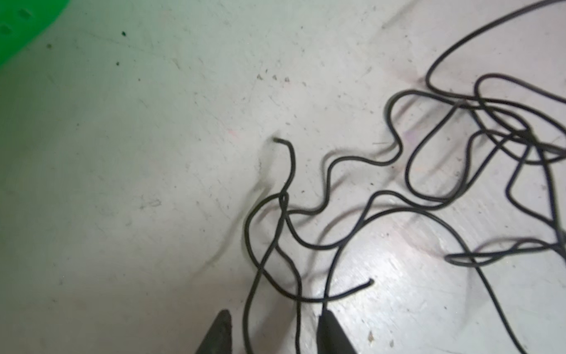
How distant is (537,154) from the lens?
0.134 metres

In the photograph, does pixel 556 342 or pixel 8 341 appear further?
pixel 556 342

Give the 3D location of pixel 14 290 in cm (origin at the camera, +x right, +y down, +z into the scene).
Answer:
(-9.4, 3.7, 9.5)

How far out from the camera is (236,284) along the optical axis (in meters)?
0.108

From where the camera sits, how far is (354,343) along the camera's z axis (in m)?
0.115

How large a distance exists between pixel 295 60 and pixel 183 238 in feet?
0.265

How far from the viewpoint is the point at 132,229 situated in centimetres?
10.3

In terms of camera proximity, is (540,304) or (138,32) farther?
(540,304)

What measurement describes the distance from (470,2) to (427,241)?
0.348 ft

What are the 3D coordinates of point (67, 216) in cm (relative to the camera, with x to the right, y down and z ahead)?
(-7.8, 1.3, 9.9)

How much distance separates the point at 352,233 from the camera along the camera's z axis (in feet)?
0.384

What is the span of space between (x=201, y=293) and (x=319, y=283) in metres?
0.046

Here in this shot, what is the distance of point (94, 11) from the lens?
10.3cm

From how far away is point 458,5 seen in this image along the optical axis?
131 millimetres

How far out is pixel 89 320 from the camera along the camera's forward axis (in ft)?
0.325

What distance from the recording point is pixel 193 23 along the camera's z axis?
0.359 feet

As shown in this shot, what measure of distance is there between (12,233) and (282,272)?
0.098 meters

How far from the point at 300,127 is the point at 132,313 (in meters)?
0.091

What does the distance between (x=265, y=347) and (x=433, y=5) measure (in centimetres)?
15.6

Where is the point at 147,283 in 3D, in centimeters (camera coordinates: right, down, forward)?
(-5.0, 3.7, 10.3)

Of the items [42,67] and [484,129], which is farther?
[484,129]
